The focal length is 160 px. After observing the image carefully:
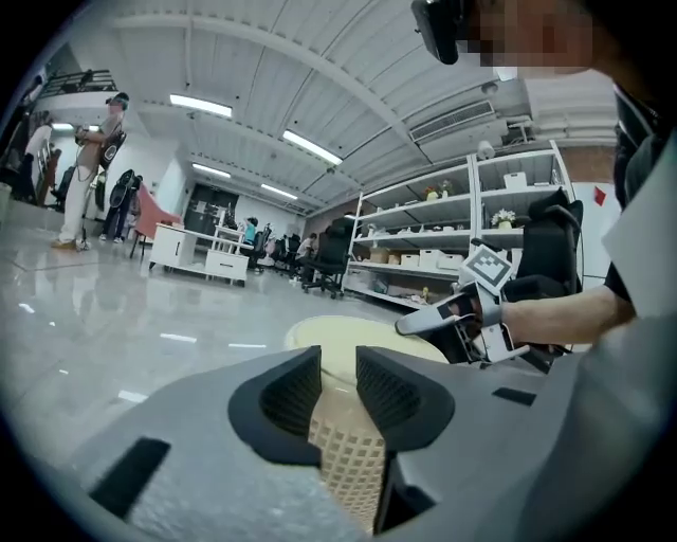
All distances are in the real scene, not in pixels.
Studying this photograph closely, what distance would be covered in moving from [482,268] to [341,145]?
3658 millimetres

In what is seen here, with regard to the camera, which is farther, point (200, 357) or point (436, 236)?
point (436, 236)

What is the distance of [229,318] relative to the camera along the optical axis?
28.30 inches

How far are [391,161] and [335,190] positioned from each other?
2157 millimetres

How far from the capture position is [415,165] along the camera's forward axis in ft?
9.48

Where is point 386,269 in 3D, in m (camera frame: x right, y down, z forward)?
(0.769, 0.032, 2.426)

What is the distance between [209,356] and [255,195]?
5719 millimetres

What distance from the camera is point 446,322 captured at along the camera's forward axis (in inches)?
6.93

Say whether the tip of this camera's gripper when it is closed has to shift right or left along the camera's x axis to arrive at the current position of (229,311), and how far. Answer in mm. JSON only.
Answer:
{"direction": "left", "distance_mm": 631}

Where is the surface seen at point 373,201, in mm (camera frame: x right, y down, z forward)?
(720, -1299, 2974)

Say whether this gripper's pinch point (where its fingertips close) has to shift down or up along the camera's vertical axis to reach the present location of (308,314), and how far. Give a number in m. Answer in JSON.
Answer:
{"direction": "down", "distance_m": 0.308}

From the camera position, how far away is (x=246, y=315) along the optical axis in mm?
826

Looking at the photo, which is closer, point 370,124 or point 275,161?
point 370,124

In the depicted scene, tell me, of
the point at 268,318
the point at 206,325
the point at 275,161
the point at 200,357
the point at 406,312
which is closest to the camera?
the point at 200,357

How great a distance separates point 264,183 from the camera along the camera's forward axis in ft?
14.60

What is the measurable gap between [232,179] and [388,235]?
5.25 meters

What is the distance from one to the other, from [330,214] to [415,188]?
3.44 m

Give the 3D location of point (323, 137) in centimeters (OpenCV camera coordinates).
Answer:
(-28.4, -260.4, 265.9)

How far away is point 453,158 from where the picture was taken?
198.2 cm

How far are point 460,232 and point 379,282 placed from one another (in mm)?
1284

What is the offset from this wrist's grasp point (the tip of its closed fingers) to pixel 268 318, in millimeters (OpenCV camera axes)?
(-423, 252, 780)

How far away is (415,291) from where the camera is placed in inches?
93.52

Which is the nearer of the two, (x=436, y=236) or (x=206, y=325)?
(x=206, y=325)

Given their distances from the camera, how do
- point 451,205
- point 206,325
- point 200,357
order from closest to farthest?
point 200,357 → point 206,325 → point 451,205

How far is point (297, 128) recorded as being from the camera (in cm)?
249.2

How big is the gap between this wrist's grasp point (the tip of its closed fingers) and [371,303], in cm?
242.0

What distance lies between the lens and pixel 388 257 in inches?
92.18
